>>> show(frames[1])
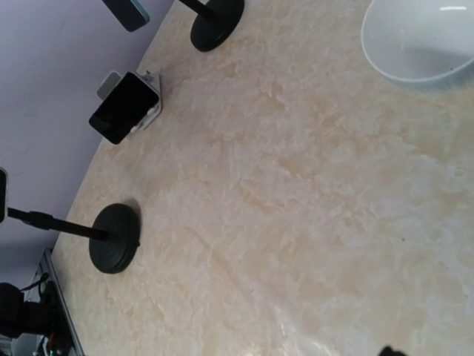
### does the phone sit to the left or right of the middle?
Left

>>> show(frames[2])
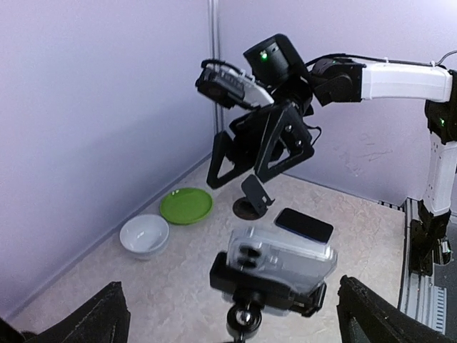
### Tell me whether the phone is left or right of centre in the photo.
Right

